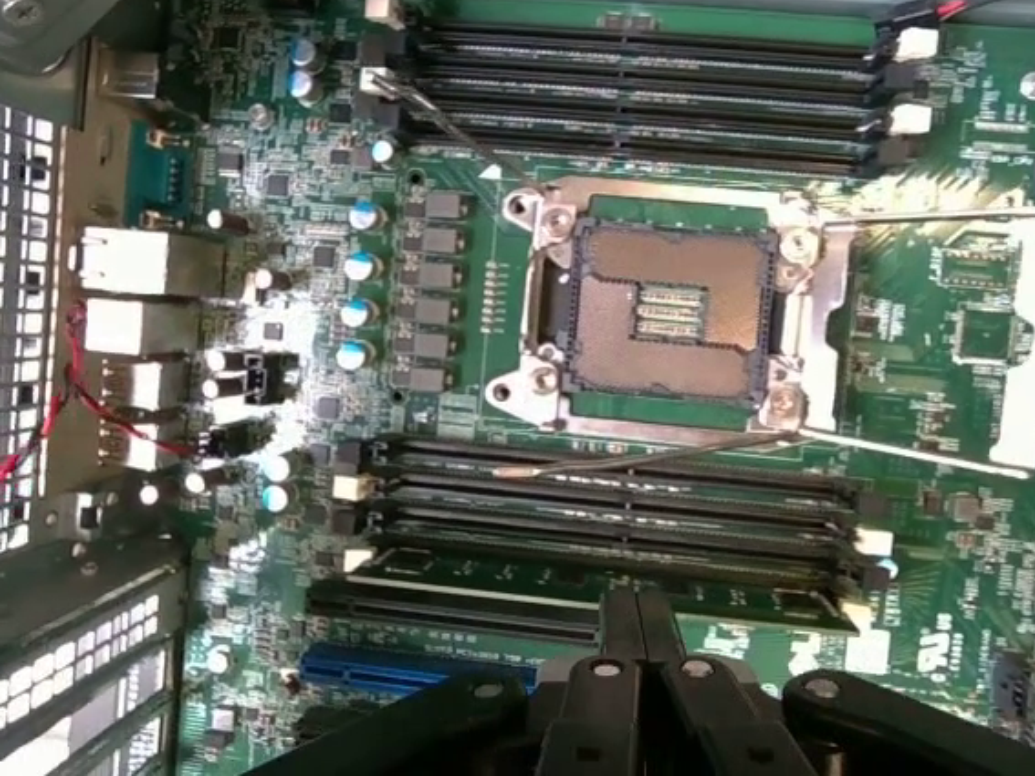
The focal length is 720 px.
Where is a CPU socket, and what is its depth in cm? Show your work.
Pixel: (659, 311)
Edge pixels: (573, 305), (769, 319)
Size in the image = √((769 − 573)² + (319 − 305)²) = 196 px
Real size ≈ 5.8 cm
Distance = focal length × real size / size in the image = 720 × 5.8 / 196 = 21.3 cm
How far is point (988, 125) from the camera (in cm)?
20.6
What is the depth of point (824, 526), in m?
0.208
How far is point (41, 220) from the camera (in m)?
0.184
